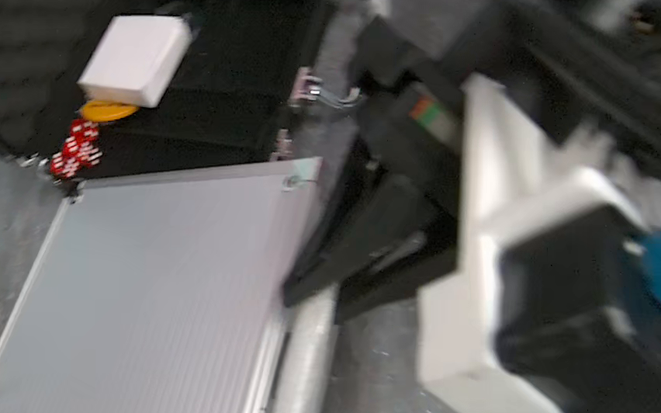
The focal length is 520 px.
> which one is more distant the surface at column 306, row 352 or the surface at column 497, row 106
surface at column 306, row 352
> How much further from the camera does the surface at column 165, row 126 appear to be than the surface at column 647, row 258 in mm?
297
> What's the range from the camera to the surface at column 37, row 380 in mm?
267
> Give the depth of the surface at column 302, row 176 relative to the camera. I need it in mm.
270
